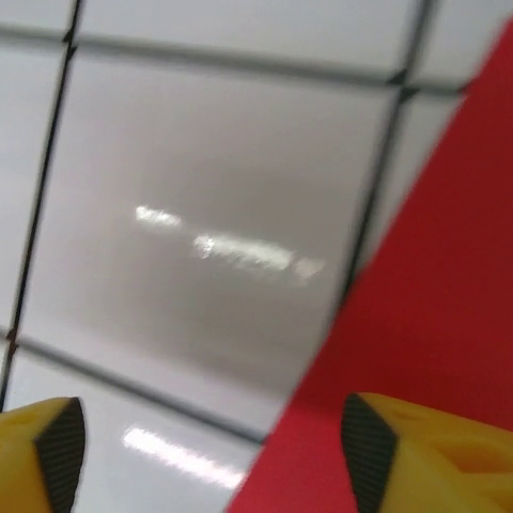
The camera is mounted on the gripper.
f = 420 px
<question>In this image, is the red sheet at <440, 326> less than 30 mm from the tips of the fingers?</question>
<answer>No</answer>
